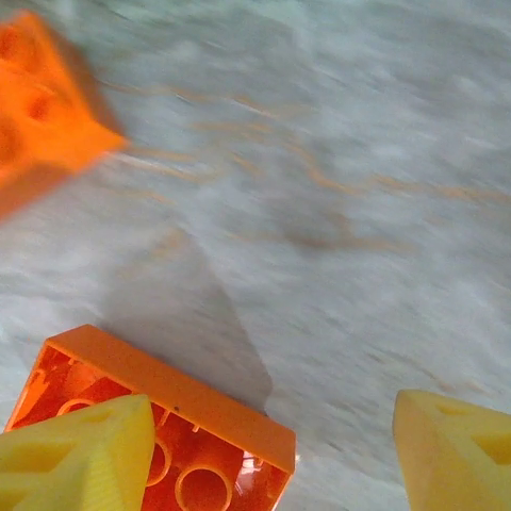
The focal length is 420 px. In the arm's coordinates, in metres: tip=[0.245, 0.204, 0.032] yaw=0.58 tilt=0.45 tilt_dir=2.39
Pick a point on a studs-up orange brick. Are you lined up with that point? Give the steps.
Studs-up orange brick: at (20, 121)
Going straight down, the gripper lands at: (282, 385)
Offset right in the image ≈ -0.057 m
Offset up in the image ≈ 0.068 m
Image right, in the arm's axes = (cos(yaw), sin(yaw)) = (cos(0.58), sin(0.58)) = (0.836, 0.548)
Image up, in the arm's axes = (-sin(yaw), cos(yaw)) = (-0.548, 0.836)
Move = offset right × image right + offset up × image up = -0.057 × (0.836, 0.548) + 0.068 × (-0.548, 0.836) = (-0.085, 0.026) m
Target = tip + move = (0.245, 0.204) + (-0.085, 0.026) = (0.160, 0.230) m
Distance to move = √((-0.085)² + 0.026²) = 0.089 m
Lined up (within 0.02 m)? 0.089 ≥ 0.02, so no
